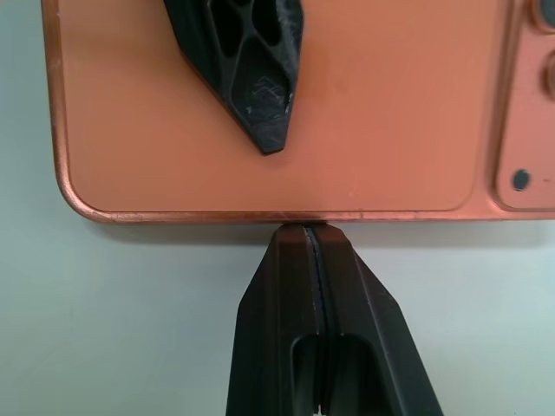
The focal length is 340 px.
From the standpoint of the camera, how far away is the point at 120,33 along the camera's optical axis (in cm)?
7.6

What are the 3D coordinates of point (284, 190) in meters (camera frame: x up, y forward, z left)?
(0.005, 0.089, -0.003)

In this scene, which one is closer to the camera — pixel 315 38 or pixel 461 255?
pixel 315 38

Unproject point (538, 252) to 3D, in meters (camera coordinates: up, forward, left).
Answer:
(-0.018, 0.133, -0.104)

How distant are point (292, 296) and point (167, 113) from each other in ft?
0.169

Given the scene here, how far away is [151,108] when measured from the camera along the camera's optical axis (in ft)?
0.264

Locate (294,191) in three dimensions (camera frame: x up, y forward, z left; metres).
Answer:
(0.004, 0.089, -0.006)

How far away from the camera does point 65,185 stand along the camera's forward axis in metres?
0.080

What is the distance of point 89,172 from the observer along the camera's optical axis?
8.0 centimetres

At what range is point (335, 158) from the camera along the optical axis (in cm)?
8.9

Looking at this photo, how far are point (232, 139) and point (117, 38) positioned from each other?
34 mm

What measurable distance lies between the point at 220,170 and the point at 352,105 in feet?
0.123

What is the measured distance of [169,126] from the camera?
0.268 ft

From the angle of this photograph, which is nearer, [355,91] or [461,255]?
[355,91]

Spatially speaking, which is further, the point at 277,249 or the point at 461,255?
the point at 461,255

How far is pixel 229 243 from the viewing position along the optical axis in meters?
0.102

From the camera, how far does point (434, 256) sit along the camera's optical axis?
0.388ft

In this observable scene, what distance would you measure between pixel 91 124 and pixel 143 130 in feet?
0.038

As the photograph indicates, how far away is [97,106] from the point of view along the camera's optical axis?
7.8 cm

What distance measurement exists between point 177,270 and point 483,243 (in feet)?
0.357

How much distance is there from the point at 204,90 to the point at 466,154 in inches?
2.88
